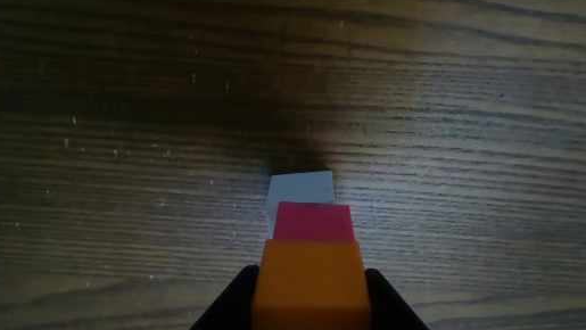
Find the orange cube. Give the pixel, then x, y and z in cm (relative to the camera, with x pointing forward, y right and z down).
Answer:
[311,282], at (8.3, 0.4, 2.6)

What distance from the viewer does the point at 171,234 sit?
0.171 meters

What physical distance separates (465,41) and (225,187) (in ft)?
0.369

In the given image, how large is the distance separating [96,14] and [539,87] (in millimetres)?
172

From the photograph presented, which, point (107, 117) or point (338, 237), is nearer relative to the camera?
point (338, 237)

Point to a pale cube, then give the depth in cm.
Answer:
(299, 188), 15.2 cm

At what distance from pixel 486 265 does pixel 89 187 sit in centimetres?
18.4

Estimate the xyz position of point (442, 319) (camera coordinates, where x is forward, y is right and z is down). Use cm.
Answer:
(18.5, 7.5, 7.8)

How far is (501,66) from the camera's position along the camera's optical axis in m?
0.137

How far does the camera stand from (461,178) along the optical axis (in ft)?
0.510

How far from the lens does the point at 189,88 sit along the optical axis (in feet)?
0.477

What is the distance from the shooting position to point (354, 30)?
13.5 cm

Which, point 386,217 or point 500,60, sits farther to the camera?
point 386,217

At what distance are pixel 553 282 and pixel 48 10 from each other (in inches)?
9.74

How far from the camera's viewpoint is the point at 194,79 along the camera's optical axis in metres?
0.144

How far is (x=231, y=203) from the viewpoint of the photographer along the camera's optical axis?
0.164 m

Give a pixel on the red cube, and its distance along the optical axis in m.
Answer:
(314, 222), 0.122 m

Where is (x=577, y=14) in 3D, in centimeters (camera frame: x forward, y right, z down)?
(12.9, 10.5, -5.5)

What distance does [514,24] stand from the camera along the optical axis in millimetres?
131
